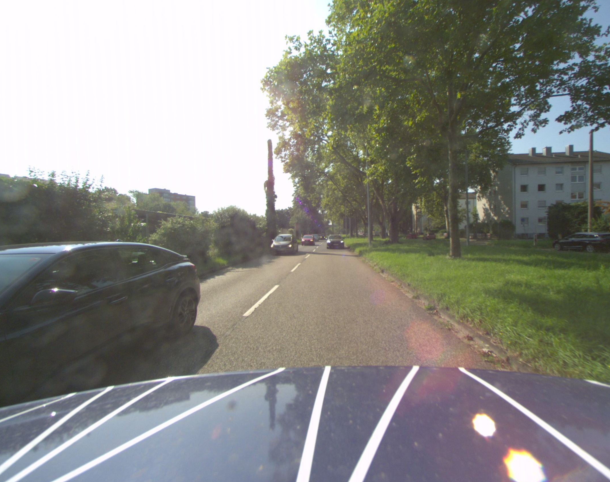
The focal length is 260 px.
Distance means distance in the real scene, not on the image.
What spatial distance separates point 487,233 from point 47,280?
50974mm

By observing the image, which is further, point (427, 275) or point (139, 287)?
point (427, 275)

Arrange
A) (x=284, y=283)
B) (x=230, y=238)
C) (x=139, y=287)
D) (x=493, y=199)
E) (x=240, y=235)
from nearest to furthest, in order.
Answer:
1. (x=139, y=287)
2. (x=284, y=283)
3. (x=230, y=238)
4. (x=240, y=235)
5. (x=493, y=199)

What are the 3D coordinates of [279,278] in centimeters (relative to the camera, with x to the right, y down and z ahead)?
(-91, 142, 1011)

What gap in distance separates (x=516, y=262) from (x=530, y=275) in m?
3.11

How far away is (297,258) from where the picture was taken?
60.0 ft

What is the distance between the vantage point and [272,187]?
26882 mm

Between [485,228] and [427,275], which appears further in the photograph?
[485,228]

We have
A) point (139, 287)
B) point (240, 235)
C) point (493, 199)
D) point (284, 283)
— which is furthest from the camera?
point (493, 199)

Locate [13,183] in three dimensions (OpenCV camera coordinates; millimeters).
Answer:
(-6509, -1296, 6499)

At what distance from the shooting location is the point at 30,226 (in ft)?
19.2

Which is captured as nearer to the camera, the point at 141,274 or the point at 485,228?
the point at 141,274

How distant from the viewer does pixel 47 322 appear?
222 cm

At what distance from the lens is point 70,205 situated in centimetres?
665

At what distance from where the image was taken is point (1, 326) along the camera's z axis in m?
2.12

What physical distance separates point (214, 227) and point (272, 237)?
12.9 metres

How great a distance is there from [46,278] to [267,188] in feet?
81.5

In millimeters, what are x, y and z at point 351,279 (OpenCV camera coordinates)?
(1582, 1254, 8470)

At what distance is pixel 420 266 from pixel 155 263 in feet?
24.2

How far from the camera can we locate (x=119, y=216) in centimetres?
847

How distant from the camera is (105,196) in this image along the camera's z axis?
7295 millimetres

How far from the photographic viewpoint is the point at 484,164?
3648cm

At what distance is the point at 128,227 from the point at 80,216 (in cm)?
169
